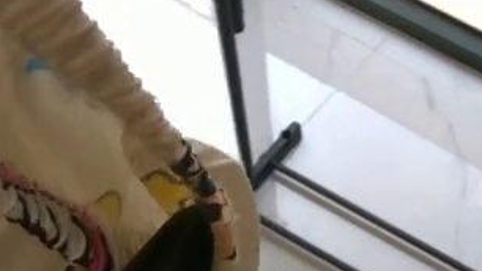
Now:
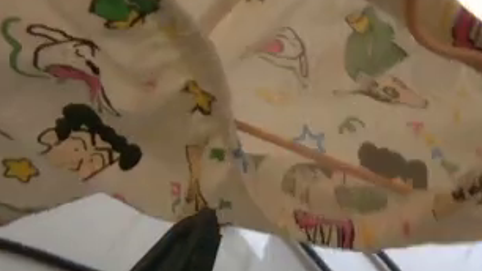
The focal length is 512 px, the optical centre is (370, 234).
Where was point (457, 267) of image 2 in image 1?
[457, 205]
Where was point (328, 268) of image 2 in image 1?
[323, 252]
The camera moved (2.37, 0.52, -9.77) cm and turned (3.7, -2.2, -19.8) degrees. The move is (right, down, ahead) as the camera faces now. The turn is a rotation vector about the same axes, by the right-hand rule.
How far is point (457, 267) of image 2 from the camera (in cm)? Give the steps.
Same point in image 1: (457, 205)
Lens distortion: small
With the camera's turn undone = (457, 205) rotated by (-3.7, 2.2, 19.8) degrees = (476, 272)
Parallax in x = 476 - 457 = 19 px
Pixels from centre = 476 - 370 = 106 px
Depth = (focal length · move right - pixels from centre · move ahead) / parallax = (512 · 2.37 - 106 · (-9.77)) / 19 = (1213.44 - (-1035.62)) / 19 = 2249.06 / 19 = 118.4 cm
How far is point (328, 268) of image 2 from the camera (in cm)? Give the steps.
Same point in image 1: (323, 252)
Lens distortion: small
With the camera's turn undone = (323, 252) rotated by (-3.7, 2.2, 19.8) degrees = (333, 271)
Parallax in x = 333 - 328 = 5 px, too small to triangulate
Depth by eye ≈ 115.6 cm
